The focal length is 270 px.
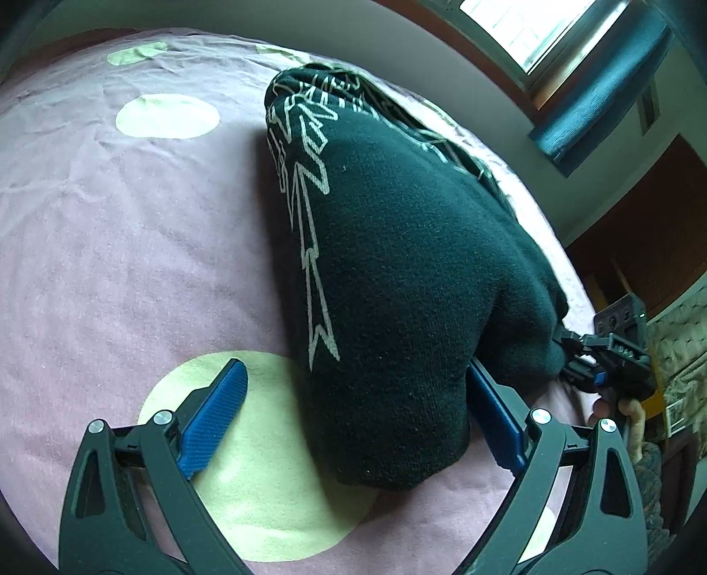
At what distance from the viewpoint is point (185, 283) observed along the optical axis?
0.400ft

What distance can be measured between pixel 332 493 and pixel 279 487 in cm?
2.5

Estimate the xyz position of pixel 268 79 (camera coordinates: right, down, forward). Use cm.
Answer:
(-11.7, -29.1, 28.3)

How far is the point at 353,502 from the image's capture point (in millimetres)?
101

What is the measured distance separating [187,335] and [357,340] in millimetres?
82

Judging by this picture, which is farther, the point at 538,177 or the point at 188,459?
the point at 538,177

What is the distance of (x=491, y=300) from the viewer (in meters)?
0.10

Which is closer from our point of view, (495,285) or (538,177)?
(495,285)

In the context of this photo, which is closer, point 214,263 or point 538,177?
point 214,263

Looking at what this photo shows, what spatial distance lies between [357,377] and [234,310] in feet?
0.24

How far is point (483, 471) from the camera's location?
0.14 meters

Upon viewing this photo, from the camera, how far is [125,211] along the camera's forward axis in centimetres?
12.5

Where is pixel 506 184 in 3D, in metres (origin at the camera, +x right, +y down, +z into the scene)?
(0.379, -0.257, 0.558)

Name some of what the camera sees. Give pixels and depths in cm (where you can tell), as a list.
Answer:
- dark garment [397, 274]: 9.1 cm
- window [543, 26]
- pink bedspread [110, 247]

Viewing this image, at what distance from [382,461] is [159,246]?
15.4 centimetres

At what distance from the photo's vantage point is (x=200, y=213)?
0.480 ft

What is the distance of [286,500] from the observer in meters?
0.09

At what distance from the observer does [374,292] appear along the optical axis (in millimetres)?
90
